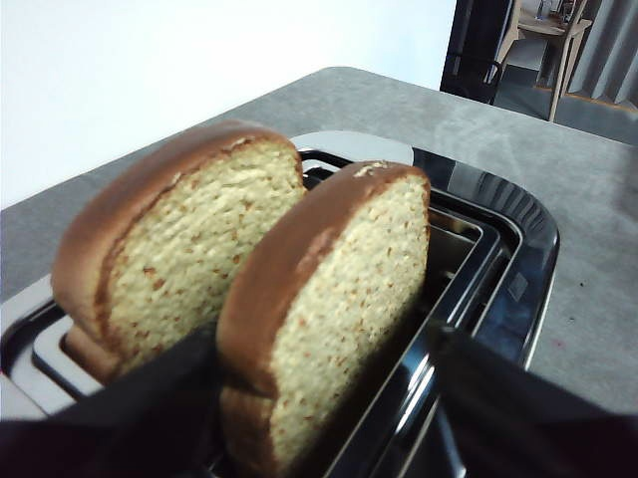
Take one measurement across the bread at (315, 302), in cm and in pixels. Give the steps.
True span: about 10.3 cm
Opposite edges: (227, 447), (400, 165)
Apparent span = sqrt((400 - 227)^2 + (447 - 165)^2) = 331 px
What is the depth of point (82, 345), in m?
0.147
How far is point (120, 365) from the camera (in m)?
0.142
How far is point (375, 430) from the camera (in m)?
0.132
